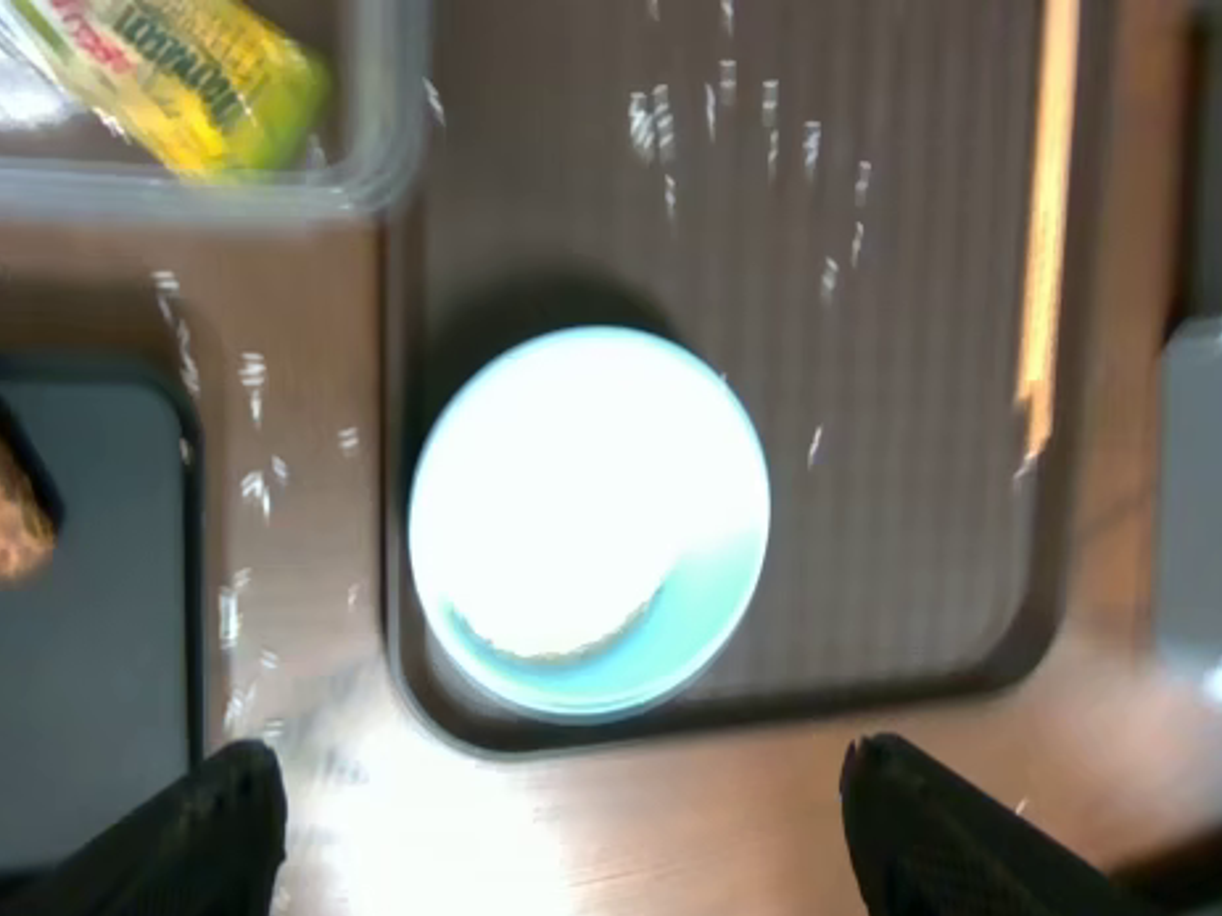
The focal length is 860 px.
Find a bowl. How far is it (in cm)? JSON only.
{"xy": [587, 521], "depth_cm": 30.6}
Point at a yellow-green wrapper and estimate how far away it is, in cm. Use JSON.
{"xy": [178, 80], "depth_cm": 25.5}
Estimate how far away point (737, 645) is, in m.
0.35
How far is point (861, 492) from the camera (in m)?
0.36
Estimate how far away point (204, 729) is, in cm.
28.7
